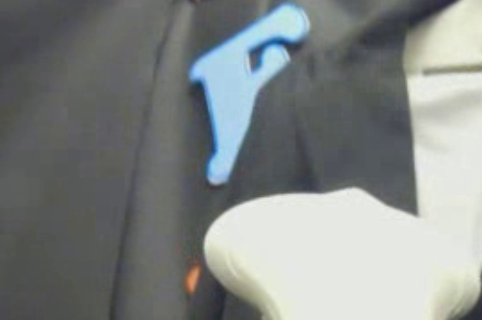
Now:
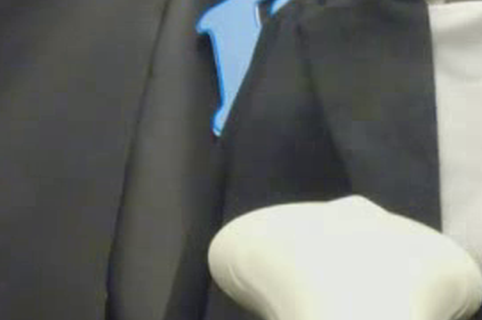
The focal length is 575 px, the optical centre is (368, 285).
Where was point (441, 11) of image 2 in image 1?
[419, 84]
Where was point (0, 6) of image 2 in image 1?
[0, 53]
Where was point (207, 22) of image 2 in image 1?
[199, 69]
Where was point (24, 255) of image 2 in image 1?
[28, 297]
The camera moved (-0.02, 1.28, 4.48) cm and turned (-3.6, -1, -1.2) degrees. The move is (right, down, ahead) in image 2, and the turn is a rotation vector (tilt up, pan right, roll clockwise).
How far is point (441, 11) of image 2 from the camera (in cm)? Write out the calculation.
In image 1: (419, 84)
Lens distortion: too large to triangulate
Depth ≈ 29.2 cm
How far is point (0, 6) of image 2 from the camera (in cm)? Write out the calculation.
In image 1: (0, 53)
Lens distortion: too large to triangulate
Depth ≈ 67.4 cm
